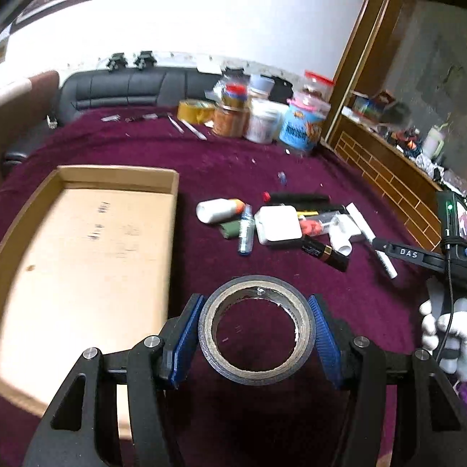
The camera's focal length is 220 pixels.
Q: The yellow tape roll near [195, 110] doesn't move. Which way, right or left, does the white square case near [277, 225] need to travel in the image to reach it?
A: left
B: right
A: A
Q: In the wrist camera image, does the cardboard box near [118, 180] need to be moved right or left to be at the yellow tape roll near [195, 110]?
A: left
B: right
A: B
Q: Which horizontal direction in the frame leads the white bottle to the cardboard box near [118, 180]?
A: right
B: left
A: B
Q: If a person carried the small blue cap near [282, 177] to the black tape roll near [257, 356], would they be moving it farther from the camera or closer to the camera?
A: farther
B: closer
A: B
